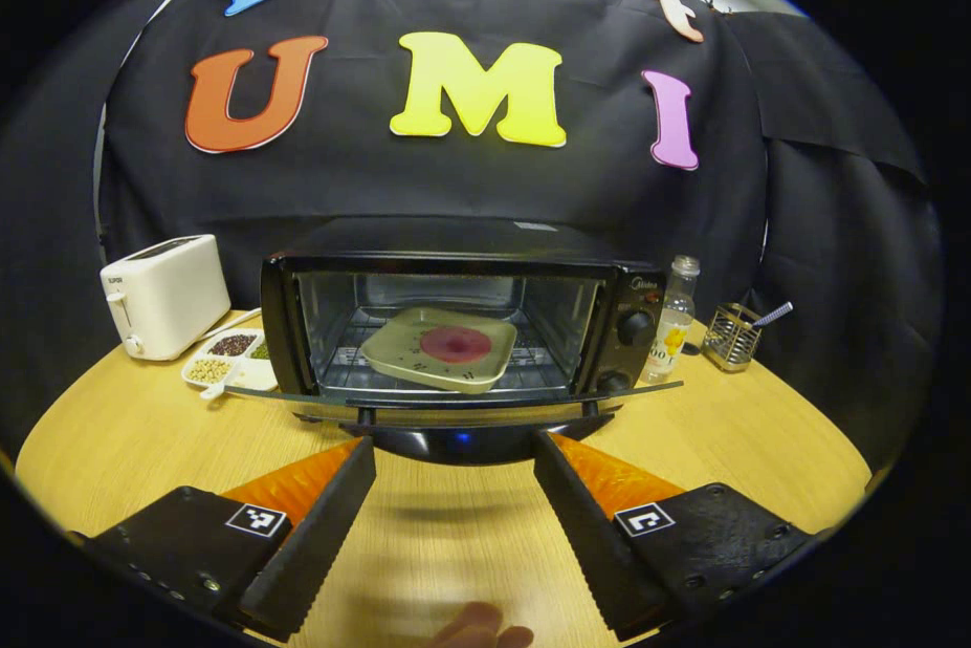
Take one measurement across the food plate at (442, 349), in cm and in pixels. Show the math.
Real size ≈ 14.3 cm
Edge pixels: (372, 335), (508, 361)
Size in the image = √((508 − 372)² + (361 − 335)²) = 138 px
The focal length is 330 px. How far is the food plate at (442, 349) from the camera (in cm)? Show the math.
Depth = focal length × real size ÷ size in the image = 330 × 14.3 ÷ 138 = 34.2 cm
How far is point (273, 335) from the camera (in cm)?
22.7
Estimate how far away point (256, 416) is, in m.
0.279
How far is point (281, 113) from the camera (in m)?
0.445
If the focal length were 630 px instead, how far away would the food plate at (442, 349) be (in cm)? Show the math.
Depth = focal length × real size ÷ size in the image = 630 × 14.3 ÷ 138 = 65.3 cm
